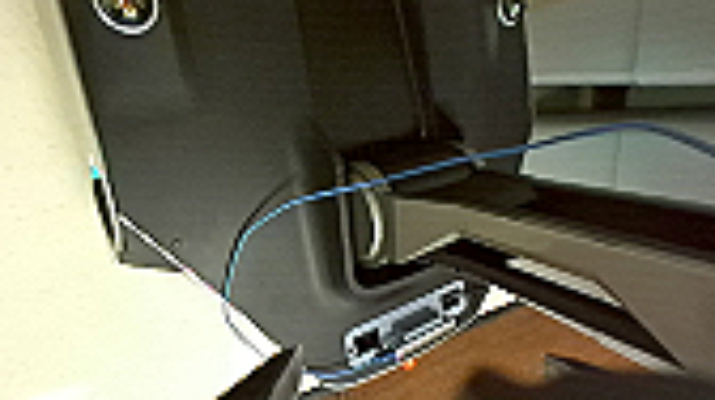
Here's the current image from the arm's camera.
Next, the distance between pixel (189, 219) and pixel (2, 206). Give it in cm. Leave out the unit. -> 38.1
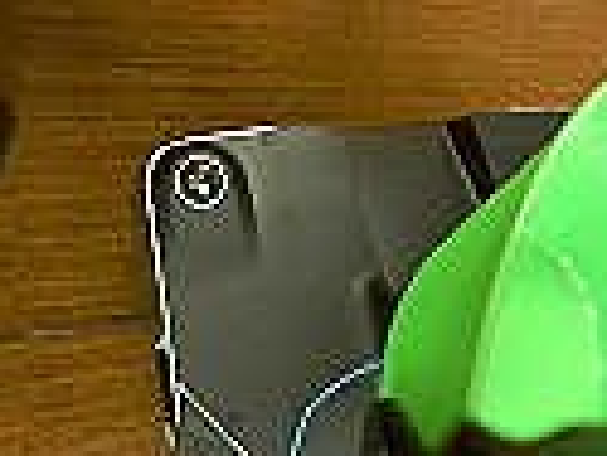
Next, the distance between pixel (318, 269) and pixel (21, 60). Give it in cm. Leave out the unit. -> 60.6
